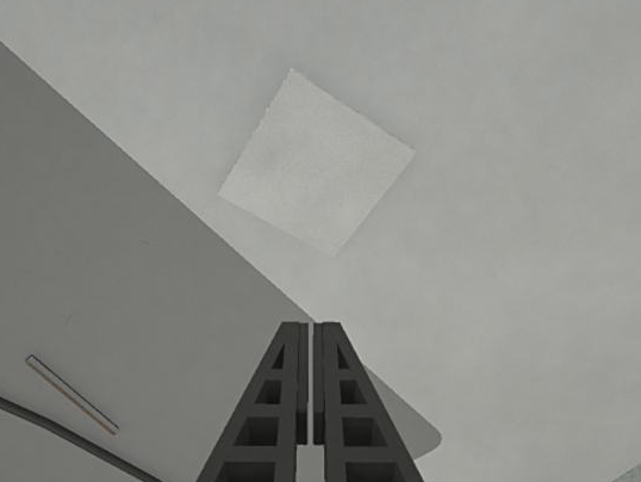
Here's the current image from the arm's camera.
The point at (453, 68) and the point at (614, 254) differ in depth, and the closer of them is the point at (453, 68).
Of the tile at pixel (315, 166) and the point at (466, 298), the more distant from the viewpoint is the point at (466, 298).
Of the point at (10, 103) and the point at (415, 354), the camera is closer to the point at (10, 103).
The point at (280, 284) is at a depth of 24.1 cm.
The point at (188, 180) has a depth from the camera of 21.1 cm.
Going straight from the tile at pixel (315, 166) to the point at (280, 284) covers 6.4 cm.
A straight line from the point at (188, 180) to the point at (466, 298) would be 14.5 cm long.
